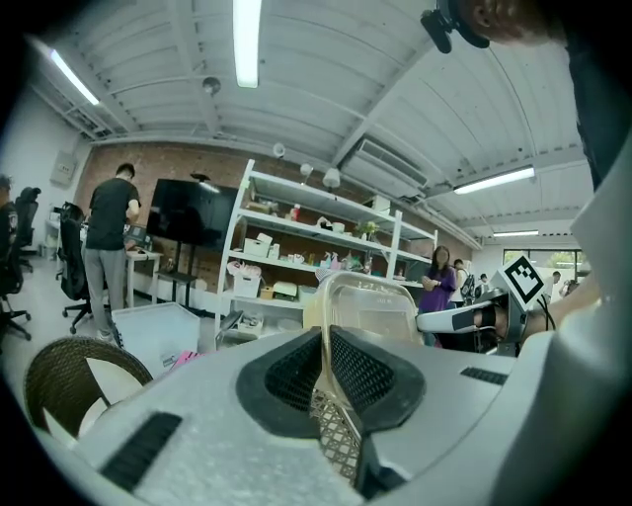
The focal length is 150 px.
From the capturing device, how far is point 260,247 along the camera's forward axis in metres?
1.392

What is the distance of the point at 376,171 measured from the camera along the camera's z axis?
1987mm

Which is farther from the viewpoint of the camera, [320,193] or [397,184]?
[397,184]

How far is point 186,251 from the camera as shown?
164.3 centimetres

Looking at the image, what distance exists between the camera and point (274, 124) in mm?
1689

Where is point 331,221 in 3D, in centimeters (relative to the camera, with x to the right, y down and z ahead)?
(15.1, -49.1, 227.3)

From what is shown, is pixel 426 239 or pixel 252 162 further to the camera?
pixel 426 239

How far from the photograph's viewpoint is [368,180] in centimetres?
227.9

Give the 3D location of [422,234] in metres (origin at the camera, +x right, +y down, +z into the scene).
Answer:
(1.658, -0.312, 2.186)

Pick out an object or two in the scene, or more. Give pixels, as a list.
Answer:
- container (369, 312)

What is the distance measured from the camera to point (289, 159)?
2.057m

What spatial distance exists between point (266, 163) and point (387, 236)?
2.394 metres

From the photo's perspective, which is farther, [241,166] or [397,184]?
[397,184]

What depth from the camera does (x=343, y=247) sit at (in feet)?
7.707

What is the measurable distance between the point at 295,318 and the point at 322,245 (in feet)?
3.784

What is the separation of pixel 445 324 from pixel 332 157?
2789 millimetres

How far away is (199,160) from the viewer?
1.637m

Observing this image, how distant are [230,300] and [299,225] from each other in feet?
4.594
